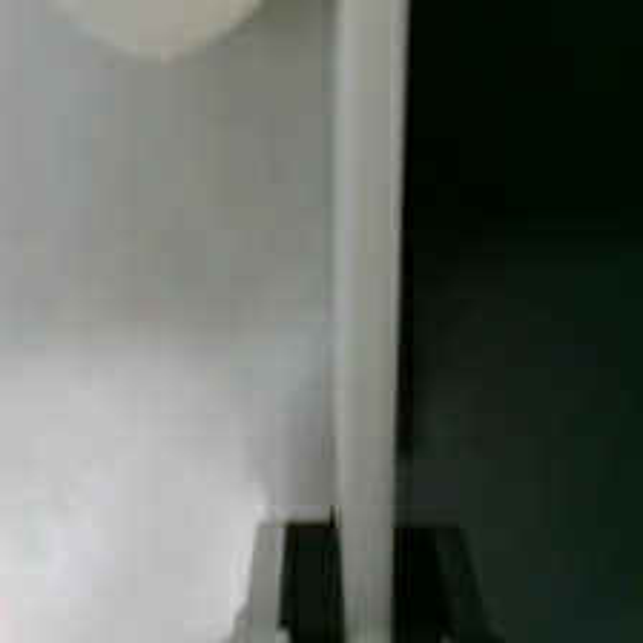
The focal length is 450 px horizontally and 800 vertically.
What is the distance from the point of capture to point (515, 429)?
10.6cm

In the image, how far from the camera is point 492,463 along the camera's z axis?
10.7 cm
